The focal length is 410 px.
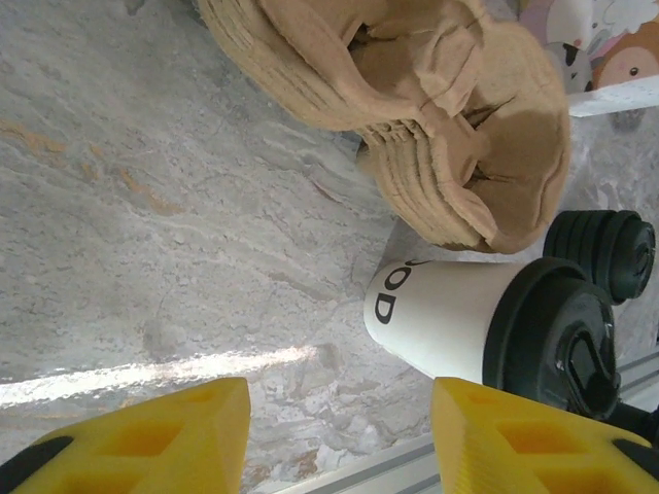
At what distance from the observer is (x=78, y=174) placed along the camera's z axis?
171mm

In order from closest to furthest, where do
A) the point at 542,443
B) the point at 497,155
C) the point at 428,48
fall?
the point at 542,443, the point at 428,48, the point at 497,155

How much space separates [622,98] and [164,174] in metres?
0.313

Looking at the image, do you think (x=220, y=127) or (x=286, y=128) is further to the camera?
(x=286, y=128)

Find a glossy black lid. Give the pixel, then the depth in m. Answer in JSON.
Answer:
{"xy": [551, 341], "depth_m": 0.167}

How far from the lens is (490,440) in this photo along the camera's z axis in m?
0.062

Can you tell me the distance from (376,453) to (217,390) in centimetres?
24.4

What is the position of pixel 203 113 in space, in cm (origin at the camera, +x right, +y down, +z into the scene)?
(-6.4, -6.6, 19.8)

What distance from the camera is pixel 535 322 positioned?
0.170 m

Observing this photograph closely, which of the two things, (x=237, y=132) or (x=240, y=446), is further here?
(x=237, y=132)

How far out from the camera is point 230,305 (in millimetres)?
215

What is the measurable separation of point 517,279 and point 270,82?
13.7cm

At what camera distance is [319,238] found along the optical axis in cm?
24.3

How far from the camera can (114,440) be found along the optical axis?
65 millimetres

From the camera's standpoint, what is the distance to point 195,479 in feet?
0.203

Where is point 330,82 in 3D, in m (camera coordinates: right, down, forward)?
(-0.002, -0.059, 0.143)

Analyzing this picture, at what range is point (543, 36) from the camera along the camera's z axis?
1.037 feet

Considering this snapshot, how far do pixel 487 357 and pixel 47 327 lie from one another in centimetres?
18.9
